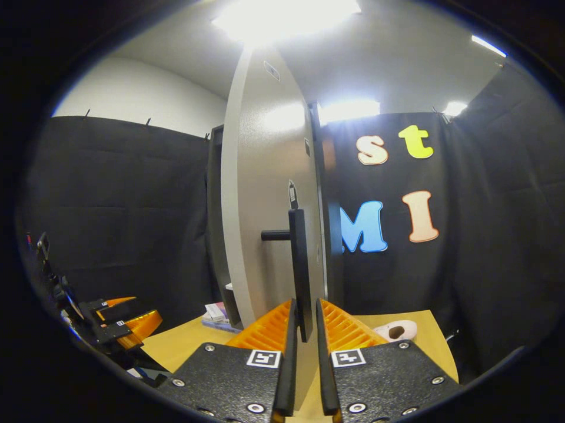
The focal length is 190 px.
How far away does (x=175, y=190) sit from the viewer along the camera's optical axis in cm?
108.6

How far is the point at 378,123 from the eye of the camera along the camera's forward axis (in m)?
0.98

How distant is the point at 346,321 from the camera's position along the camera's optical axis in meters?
0.10

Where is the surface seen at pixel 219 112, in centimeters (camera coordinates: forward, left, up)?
(209.3, 87.4, 148.5)

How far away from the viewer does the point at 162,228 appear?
3.183 feet

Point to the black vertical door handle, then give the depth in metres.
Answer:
[297, 259], 0.136 metres

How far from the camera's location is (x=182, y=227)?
110.0cm

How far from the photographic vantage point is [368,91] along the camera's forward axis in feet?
5.93

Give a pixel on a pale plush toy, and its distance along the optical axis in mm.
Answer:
(396, 330), 430 mm

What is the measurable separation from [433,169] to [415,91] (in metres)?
1.84

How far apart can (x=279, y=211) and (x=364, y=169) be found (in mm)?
942

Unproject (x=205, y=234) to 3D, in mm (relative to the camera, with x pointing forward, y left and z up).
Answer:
(1129, 499, -164)

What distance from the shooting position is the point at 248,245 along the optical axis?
0.444 ft

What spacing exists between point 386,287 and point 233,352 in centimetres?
102.1

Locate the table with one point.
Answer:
(186, 347)

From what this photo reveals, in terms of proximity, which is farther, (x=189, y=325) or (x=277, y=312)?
(x=189, y=325)

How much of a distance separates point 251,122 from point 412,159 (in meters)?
1.06

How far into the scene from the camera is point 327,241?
437mm

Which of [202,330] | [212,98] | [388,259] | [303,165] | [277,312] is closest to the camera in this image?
[277,312]

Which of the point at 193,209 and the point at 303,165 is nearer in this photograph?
the point at 303,165
